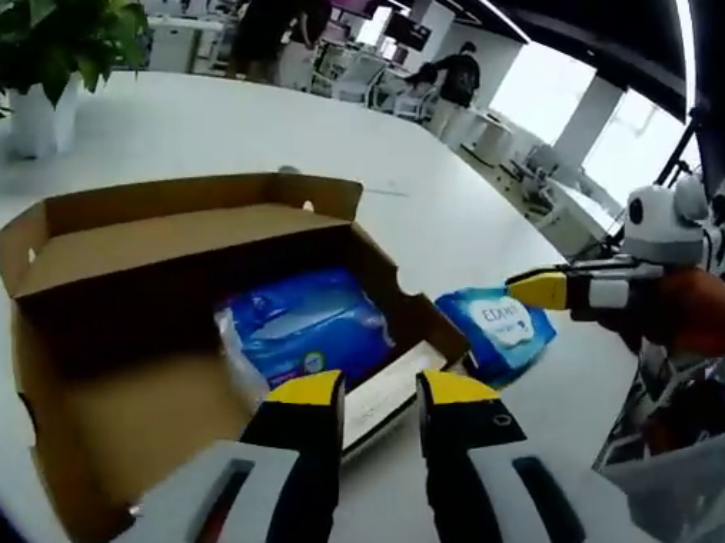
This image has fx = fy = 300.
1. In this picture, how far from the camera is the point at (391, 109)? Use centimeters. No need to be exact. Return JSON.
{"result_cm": 286}
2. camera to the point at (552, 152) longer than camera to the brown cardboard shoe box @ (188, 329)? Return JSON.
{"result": true}
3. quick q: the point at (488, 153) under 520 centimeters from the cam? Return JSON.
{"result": true}
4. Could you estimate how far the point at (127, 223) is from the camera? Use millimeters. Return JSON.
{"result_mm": 242}
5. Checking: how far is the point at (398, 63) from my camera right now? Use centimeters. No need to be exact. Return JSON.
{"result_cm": 327}
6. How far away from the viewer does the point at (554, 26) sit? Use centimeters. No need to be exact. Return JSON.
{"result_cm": 272}
